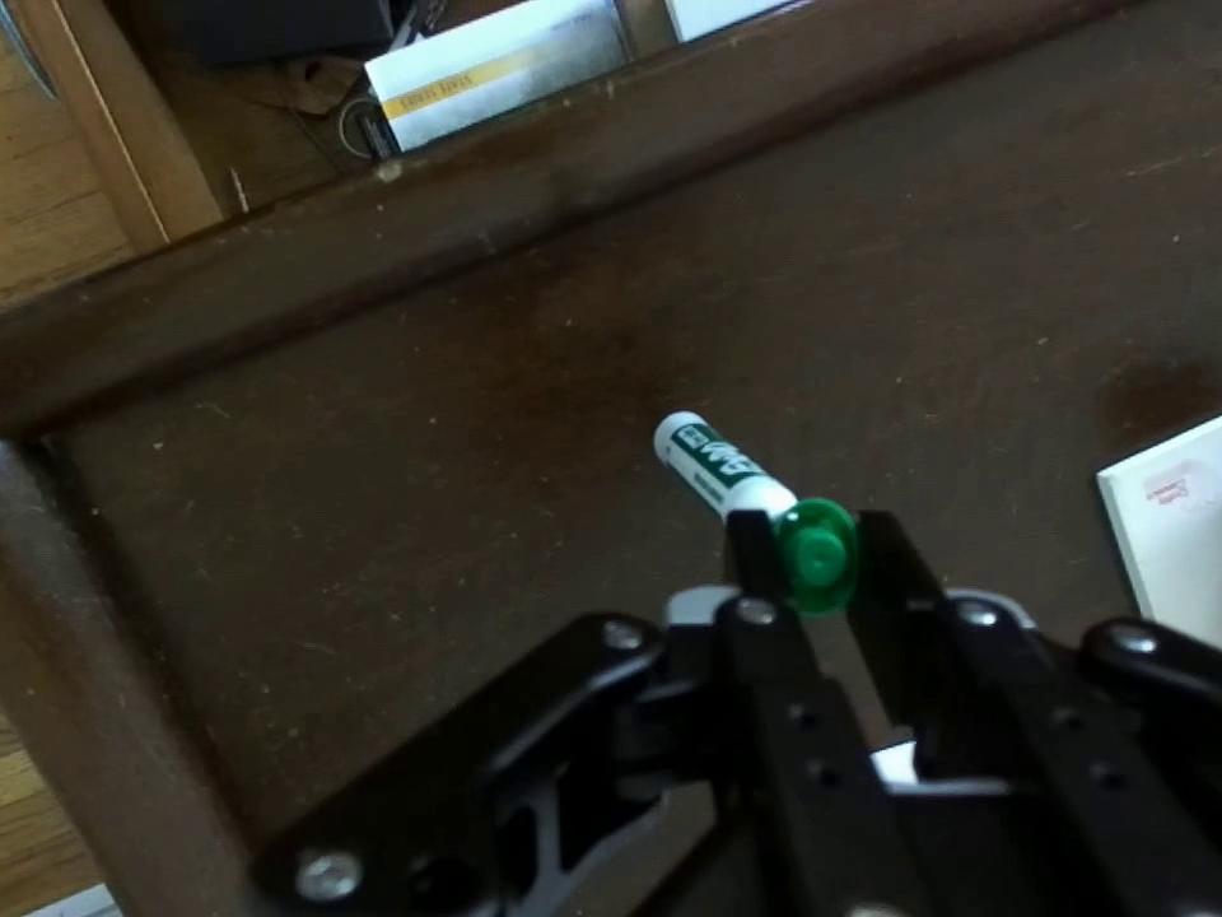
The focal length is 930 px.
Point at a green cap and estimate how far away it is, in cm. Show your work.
Location: (815, 530)
Edges: (808, 500), (835, 610)
Apparent size = sqrt((835 - 808)**2 + (610 - 500)**2) = 113 px
True size ~ 2.0 cm
Distance from the camera = focal length * true size / apparent size = 930 * 2.0 / 113 = 16.5 cm
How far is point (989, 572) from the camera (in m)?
0.32
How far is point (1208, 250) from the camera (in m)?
0.30
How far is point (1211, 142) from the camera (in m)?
0.30
